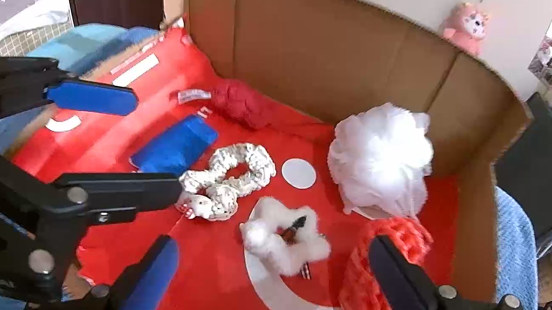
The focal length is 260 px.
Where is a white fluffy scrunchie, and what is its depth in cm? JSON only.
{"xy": [219, 204], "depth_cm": 18.1}
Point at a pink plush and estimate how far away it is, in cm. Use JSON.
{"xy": [464, 29], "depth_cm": 67.9}
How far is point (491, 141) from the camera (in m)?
0.174
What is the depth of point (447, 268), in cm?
16.2
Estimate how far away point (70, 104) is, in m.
0.113
